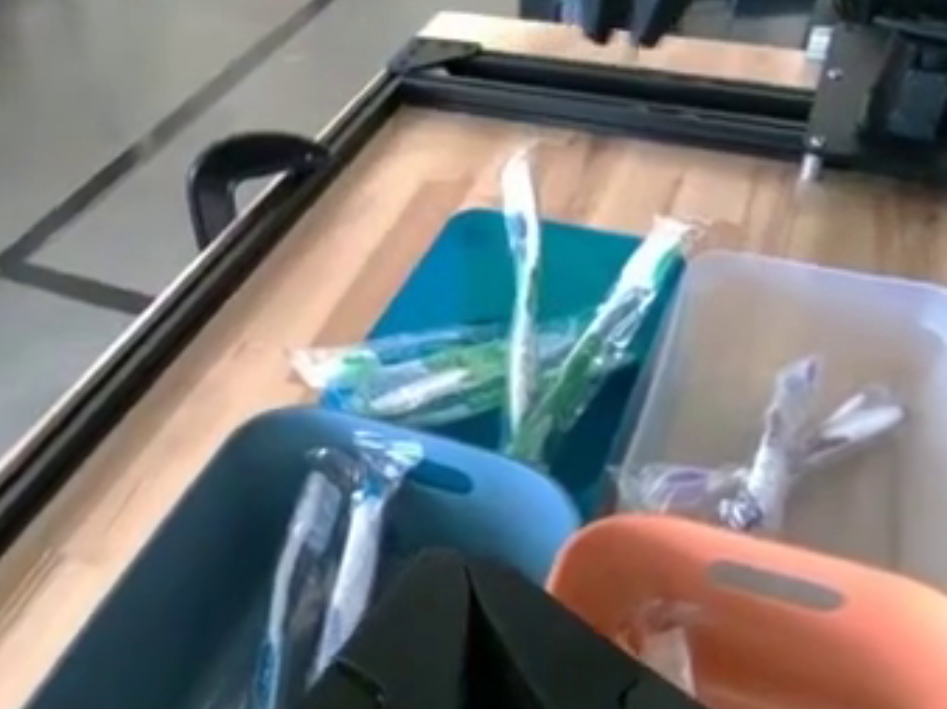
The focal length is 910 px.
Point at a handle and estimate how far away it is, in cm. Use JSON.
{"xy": [261, 152], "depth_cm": 61.7}
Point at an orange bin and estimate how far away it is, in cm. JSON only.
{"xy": [853, 665], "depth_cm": 32.4}
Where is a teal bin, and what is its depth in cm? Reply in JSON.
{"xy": [155, 668], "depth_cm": 34.1}
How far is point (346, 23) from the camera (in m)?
3.029
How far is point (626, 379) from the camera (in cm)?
46.3
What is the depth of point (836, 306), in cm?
44.7
